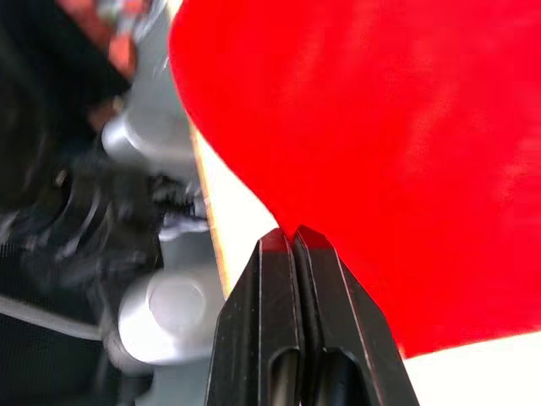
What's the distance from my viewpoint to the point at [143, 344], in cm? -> 28.0 centimetres
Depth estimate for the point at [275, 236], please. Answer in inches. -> 3.2 inches
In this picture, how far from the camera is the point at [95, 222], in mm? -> 284 millimetres
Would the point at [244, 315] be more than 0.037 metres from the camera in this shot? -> yep
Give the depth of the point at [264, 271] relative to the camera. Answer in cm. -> 6.9 centimetres
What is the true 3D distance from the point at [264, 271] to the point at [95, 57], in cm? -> 102.4 centimetres
